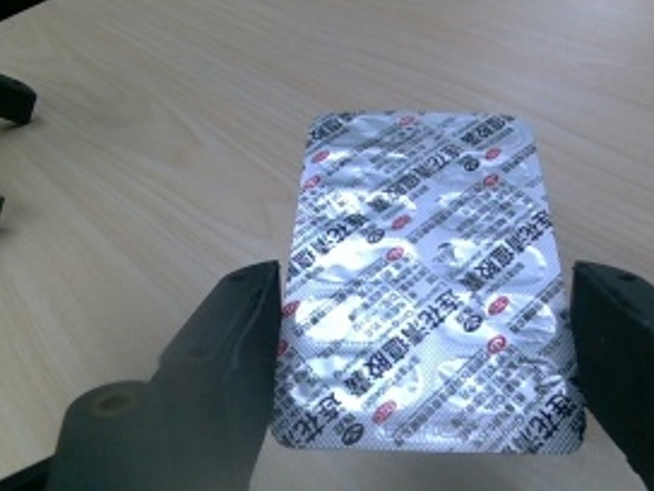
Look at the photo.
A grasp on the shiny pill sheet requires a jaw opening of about 1.9 in.
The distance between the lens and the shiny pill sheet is 3.4 in.
